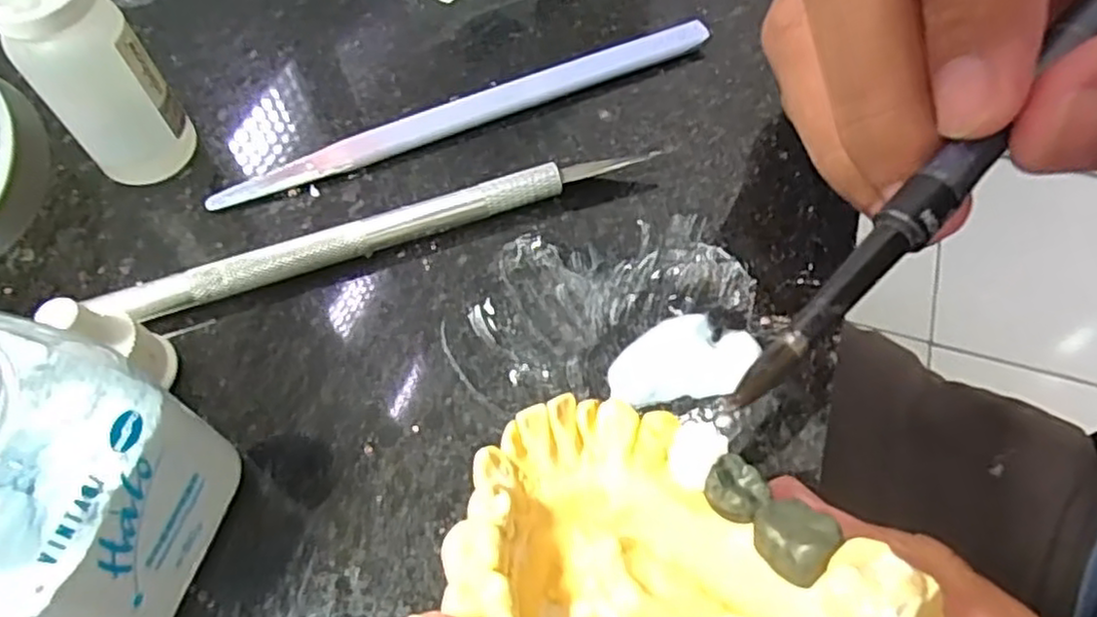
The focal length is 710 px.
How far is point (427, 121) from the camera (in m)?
0.19
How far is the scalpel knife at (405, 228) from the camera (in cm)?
16.8
